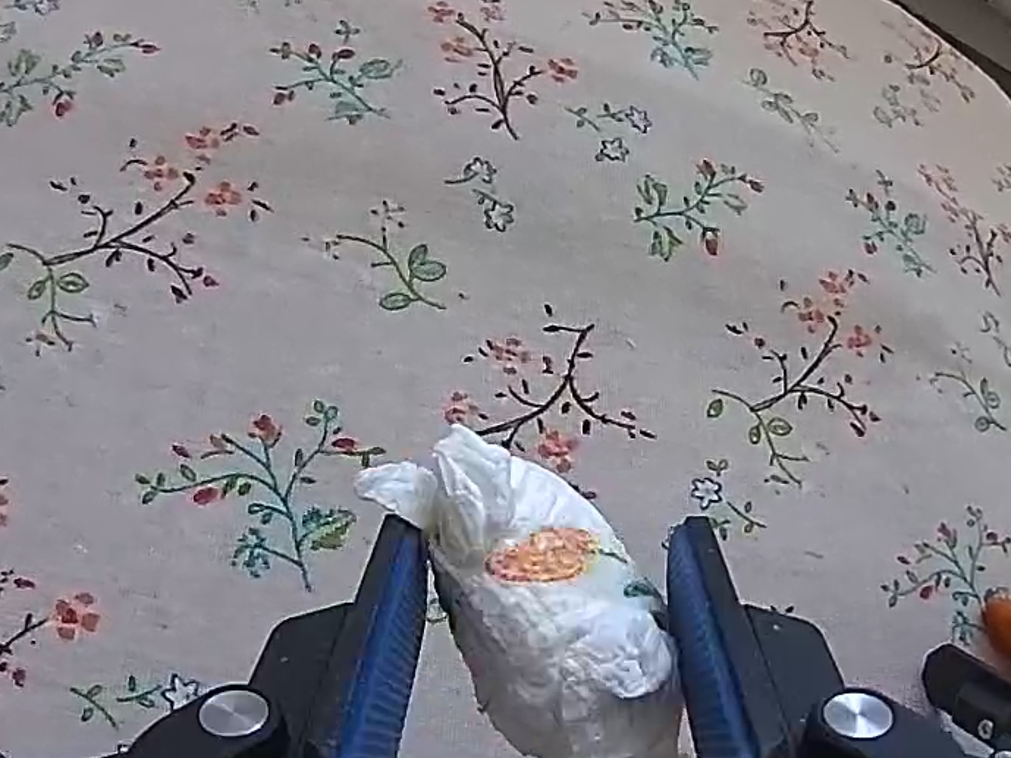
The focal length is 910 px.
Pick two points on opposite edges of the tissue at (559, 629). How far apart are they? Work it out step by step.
Actual size ≈ 2.4 cm
Endpoints: (471, 678), (649, 581)
Size in the image = √((649 − 471)² + (678 − 581)²) = 203 px
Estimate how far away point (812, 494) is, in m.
0.25
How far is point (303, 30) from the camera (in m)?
0.27
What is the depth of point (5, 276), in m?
0.20
